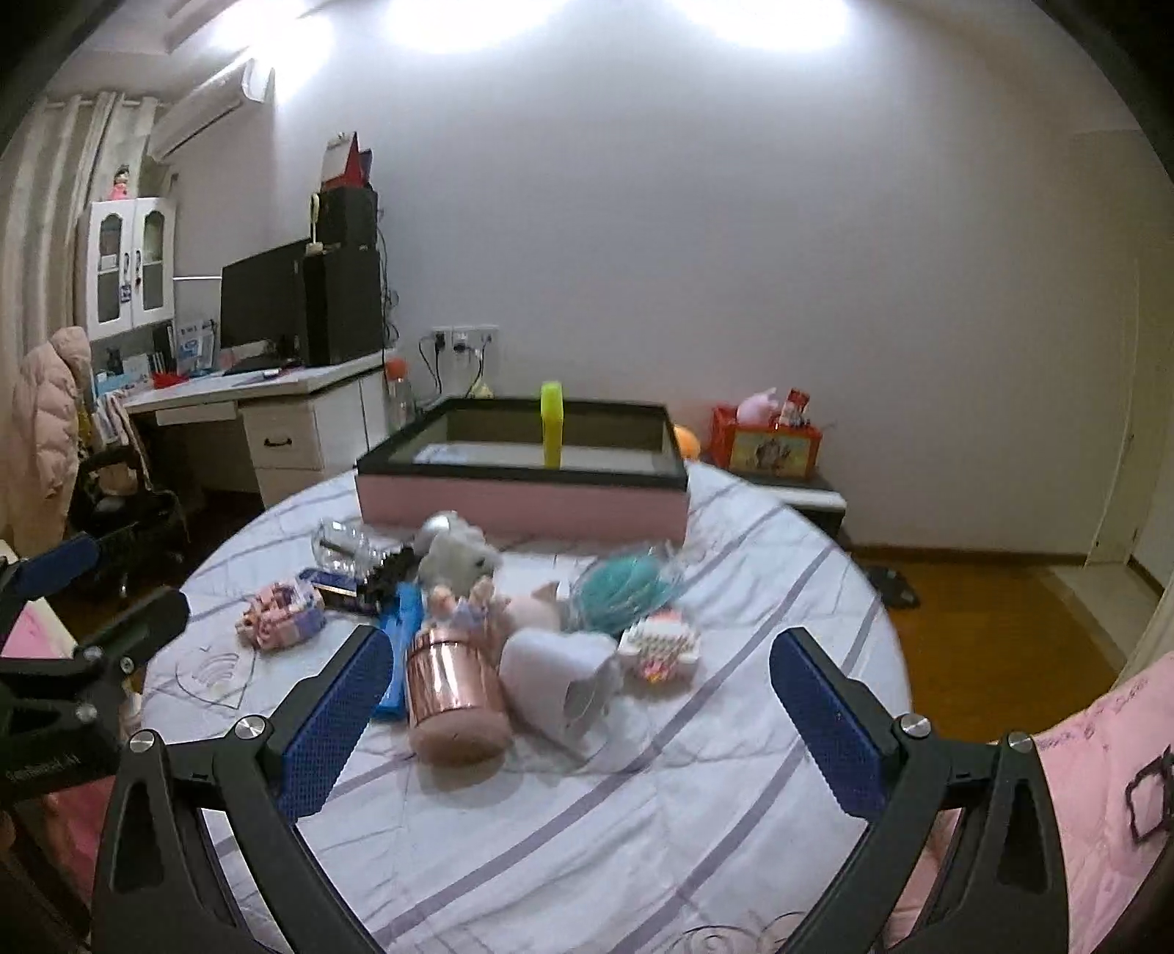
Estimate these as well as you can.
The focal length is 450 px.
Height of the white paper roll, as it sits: 43 mm
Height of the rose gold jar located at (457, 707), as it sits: 36 mm
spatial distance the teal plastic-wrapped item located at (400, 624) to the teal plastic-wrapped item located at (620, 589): 129 mm
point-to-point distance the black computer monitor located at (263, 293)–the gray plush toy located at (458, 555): 1657 mm
